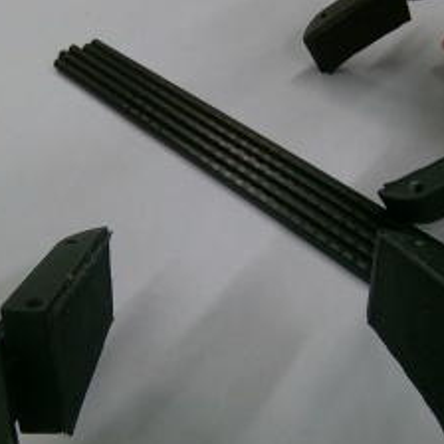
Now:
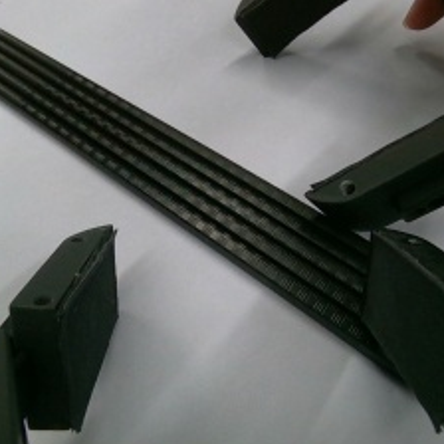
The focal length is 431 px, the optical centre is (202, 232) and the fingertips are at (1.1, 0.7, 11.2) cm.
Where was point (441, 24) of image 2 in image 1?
out of view
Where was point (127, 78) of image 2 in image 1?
[208, 86]
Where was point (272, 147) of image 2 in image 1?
[335, 152]
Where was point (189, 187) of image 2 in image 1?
[273, 182]
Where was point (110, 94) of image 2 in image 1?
[198, 100]
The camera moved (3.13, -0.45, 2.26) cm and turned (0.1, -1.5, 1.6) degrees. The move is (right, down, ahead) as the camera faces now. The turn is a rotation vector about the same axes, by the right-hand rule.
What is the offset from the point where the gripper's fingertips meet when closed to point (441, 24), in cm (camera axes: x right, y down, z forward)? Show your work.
Match in image 1: out of view, so can't triangulate
Depth ~ 18.3 cm
Right of the camera ~ 10.3 cm
Down from the camera ~ -9.0 cm
From the fingertips = (right, down, depth) - fingertips = (10.3, -9.0, 18.3) - (1.1, 0.7, 11.2) = (9.2, -9.7, 7.1) cm
Is that point where the fingertips would close? no
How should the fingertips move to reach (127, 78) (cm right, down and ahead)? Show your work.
Match in image 1: (208, 86)
Lens distortion: small
With the camera's turn undone = (208, 86) rotated by (-0.1, 1.5, -1.6) degrees = (215, 86)
Parallax in x = 215 - 127 = 88 px
Pixels from centre = 215 - 202 = 13 px
Depth = (focal length * move right - pixels from centre * move ahead) / parallax = (431 * 3.13 - 13 * 2.26) / 88 = (1349.03 - 29.38) / 88 = 1319.65 / 88 = 15.0 cm
Right of the camera = (x - centre x) * depth / focal length = (127 - 202) * 15.0 / 431 = -2.6 cm
Down from the camera = (y - centre y) * depth / focal length = (78 - 232) * 15.0 / 431 = -5.4 cm
From the fingertips = (right, down, depth) - fingertips = (-2.6, -5.4, 15.0) - (1.1, 0.7, 11.2) = (-3.7, -6.1, 3.8) cm
Is that point where the fingertips would close? no
